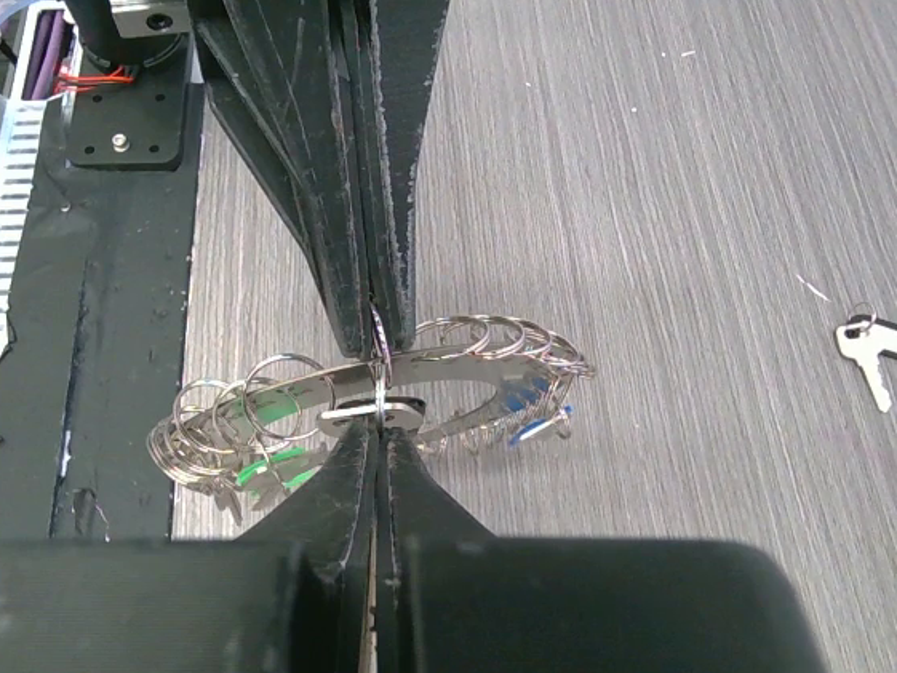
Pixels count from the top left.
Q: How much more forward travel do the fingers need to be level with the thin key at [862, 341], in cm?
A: 15.9cm
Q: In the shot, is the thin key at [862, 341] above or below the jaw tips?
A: above
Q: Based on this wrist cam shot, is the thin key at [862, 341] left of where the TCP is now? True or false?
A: false
